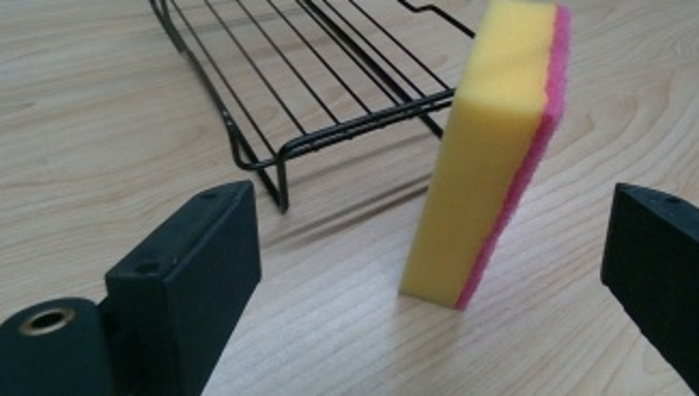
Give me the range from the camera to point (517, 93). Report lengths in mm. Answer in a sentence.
Point (517, 93) appears at a camera distance of 123 millimeters.
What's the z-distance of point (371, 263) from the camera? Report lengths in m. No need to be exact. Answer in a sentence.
From the lens, point (371, 263) is about 0.22 meters away.
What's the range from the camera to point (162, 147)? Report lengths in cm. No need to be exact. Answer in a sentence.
In camera coordinates, point (162, 147) has a depth of 25 centimeters.
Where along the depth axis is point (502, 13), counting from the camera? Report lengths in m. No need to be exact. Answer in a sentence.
Point (502, 13) is at a depth of 0.15 meters.
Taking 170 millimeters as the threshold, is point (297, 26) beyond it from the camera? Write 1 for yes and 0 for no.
1
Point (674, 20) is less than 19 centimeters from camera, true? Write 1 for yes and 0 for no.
0
